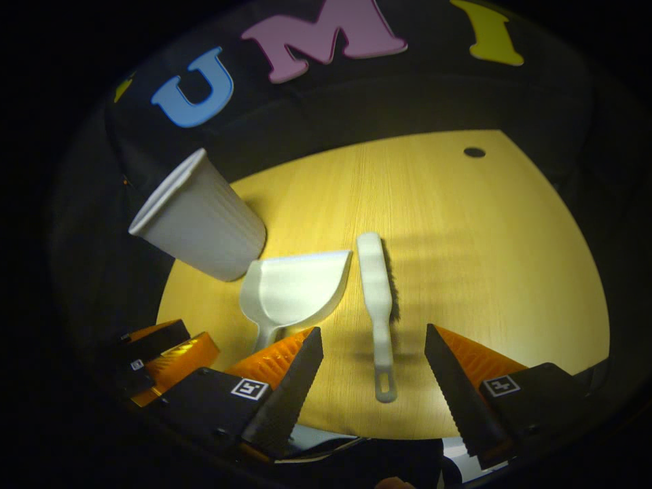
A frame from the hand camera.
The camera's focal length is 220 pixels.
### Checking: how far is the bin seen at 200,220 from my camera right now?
about 26.8 cm

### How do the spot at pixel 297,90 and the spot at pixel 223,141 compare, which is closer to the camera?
the spot at pixel 297,90

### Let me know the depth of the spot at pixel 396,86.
about 28.0 cm

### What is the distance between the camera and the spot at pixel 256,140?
about 43.2 cm

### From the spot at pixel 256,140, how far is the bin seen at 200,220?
about 28.1 cm

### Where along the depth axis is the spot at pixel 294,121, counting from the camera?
about 38.4 cm

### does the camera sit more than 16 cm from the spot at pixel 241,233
yes

